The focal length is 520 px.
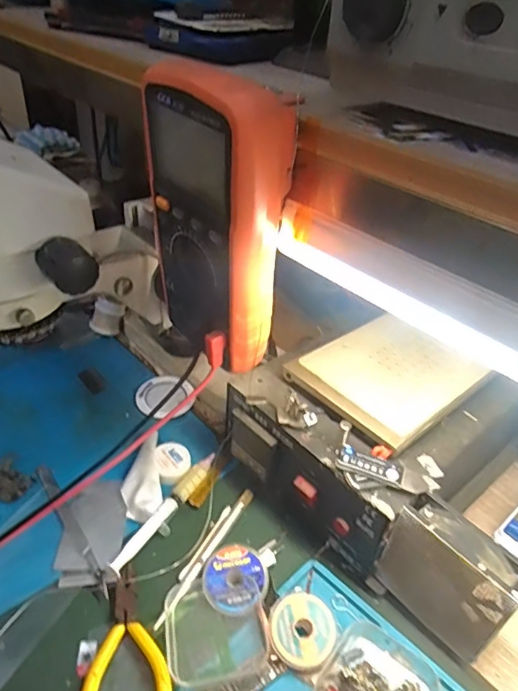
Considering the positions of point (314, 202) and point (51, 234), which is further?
point (51, 234)

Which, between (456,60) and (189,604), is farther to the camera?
(189,604)

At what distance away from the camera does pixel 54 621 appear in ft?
1.140

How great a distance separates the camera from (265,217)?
281mm

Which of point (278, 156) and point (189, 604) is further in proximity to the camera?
point (189, 604)

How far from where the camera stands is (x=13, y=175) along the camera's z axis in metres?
0.324

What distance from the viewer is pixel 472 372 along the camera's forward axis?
0.426 metres

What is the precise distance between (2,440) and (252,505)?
0.231 meters

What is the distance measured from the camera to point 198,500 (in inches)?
17.07

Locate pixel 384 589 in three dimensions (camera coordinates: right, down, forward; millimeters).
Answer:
(89, 174, 372)

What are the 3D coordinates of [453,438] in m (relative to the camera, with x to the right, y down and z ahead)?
(0.145, 0.070, 0.389)

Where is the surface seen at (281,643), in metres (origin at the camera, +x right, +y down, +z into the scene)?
(0.014, 0.190, 0.333)

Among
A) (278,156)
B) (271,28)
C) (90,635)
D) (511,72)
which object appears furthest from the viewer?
(271,28)

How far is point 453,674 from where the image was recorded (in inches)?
13.43

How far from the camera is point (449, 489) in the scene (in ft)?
1.464

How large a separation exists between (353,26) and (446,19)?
4.4cm

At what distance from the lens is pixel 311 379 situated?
0.409 metres

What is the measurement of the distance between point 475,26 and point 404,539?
0.288 metres

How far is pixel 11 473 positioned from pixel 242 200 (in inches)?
12.50

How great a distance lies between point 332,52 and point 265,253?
0.351ft

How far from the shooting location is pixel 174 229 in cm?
33.1

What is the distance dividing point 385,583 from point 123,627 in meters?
0.182

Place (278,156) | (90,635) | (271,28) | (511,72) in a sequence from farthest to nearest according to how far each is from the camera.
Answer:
(271,28), (90,635), (278,156), (511,72)
